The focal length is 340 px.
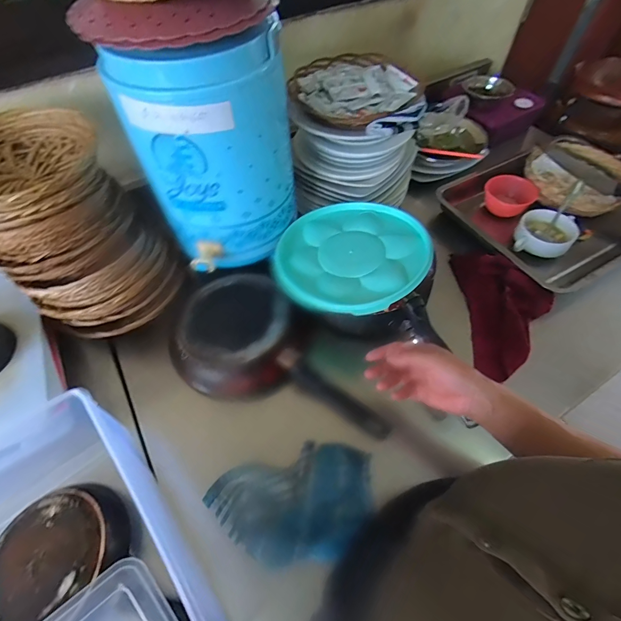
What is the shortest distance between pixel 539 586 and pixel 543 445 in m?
0.229

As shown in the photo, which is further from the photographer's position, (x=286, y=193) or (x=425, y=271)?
(x=286, y=193)

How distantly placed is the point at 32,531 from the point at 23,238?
36.6cm

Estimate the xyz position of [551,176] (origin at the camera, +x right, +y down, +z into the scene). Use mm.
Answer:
(587, -327, 834)

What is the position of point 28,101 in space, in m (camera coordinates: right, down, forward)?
(-0.466, -0.344, 0.564)

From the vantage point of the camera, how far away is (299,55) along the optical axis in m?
0.732

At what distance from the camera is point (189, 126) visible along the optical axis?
0.414 meters

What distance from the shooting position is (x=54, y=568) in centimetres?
39.0

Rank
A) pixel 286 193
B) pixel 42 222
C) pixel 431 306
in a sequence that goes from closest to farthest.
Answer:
pixel 42 222
pixel 286 193
pixel 431 306

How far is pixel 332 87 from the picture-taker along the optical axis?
61.0cm

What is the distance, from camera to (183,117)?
407mm

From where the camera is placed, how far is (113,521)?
1.484ft

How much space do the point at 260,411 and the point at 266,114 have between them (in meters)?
0.505

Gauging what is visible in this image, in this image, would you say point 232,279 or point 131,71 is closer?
point 131,71

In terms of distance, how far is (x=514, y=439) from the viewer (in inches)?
15.08

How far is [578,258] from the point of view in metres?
0.811

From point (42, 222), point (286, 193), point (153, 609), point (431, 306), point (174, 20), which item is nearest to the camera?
point (174, 20)

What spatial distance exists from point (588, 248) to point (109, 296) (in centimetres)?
99.8

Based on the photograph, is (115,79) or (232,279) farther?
(232,279)

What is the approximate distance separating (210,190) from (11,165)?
1.048ft

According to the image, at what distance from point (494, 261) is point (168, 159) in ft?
1.890

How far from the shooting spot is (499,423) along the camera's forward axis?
383mm

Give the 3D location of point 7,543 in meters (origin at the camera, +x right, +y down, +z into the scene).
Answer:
(-0.371, 0.285, 0.417)
